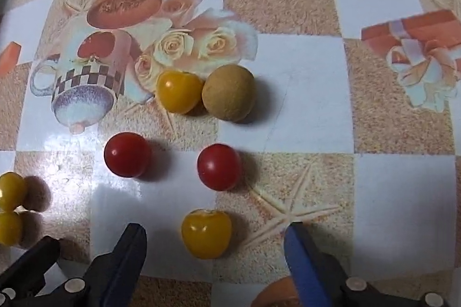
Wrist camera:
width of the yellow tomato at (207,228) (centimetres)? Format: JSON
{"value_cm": 2.0}
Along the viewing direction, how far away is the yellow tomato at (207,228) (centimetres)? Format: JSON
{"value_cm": 11.1}
